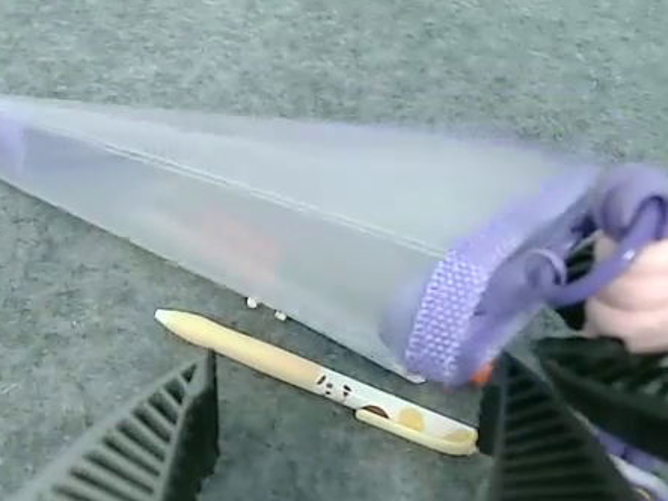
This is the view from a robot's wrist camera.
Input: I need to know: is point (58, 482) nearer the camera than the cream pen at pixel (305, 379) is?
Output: Yes.
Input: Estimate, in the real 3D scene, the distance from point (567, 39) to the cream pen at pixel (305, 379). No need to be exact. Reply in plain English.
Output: Roughly 34 cm.
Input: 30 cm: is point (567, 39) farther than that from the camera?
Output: Yes.
